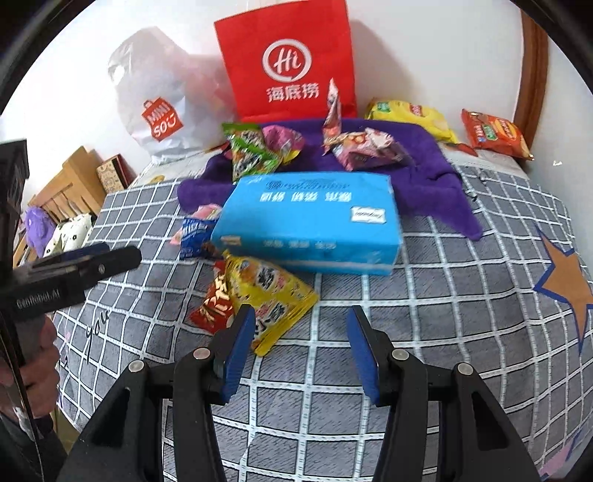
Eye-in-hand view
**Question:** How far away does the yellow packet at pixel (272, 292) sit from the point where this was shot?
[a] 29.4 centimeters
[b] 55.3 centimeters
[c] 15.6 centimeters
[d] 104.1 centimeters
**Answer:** [c]

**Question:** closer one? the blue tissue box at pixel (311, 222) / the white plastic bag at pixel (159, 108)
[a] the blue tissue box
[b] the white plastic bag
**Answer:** [a]

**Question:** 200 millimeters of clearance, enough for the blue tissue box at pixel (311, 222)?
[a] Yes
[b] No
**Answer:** [a]

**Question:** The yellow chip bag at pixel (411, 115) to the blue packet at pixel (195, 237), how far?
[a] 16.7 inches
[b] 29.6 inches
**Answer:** [a]

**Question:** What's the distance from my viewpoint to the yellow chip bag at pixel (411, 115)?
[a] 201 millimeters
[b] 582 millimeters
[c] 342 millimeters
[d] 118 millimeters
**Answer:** [c]

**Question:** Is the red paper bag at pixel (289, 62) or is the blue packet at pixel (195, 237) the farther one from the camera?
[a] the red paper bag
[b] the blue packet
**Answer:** [a]

